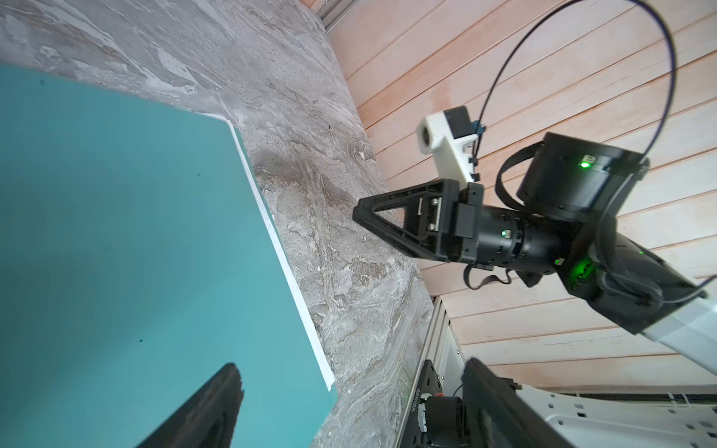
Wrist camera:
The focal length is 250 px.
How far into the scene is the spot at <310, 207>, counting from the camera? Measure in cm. 34.7 centimeters
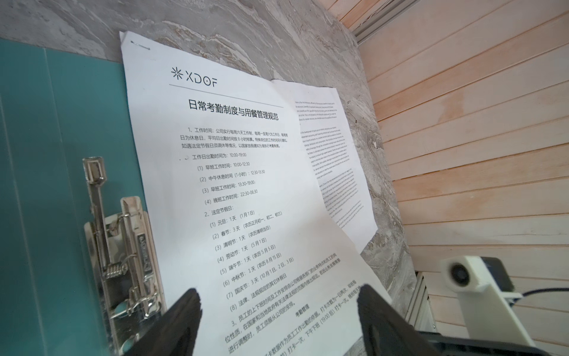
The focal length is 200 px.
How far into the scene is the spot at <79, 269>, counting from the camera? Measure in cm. 11.8 centimeters
